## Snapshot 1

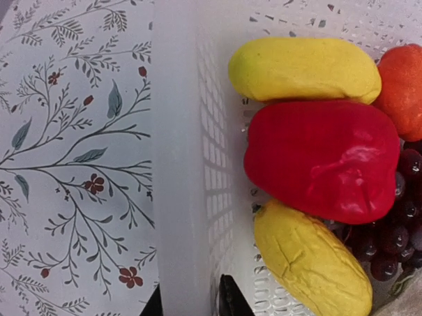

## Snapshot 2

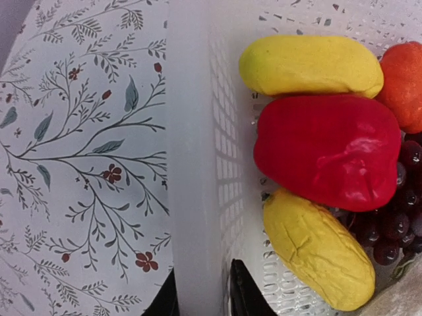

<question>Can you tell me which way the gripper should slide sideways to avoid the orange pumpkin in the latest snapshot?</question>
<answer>Left</answer>
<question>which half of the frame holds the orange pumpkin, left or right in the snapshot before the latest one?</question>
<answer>Right</answer>
